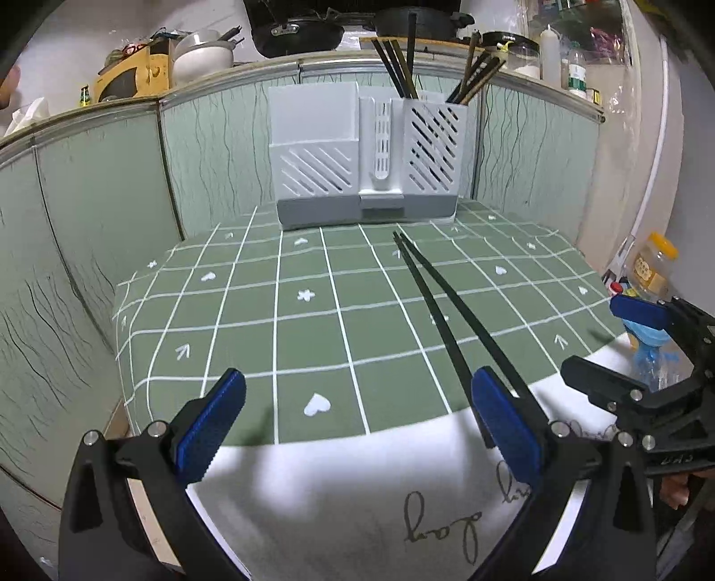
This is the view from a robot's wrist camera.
the white towel at column 340, row 482 camera depth (centimetres) = 10.9
the green checked cloth at column 313, row 322 vs the white rack at column 366, row 157 nearer camera = green checked cloth
Distance (the white rack at column 366, row 157, the spot at column 338, row 522) (centimetres) = 33.4
excess range of the spot at column 131, row 337 relative to the spot at column 443, row 426 (centimetres) = 4.5
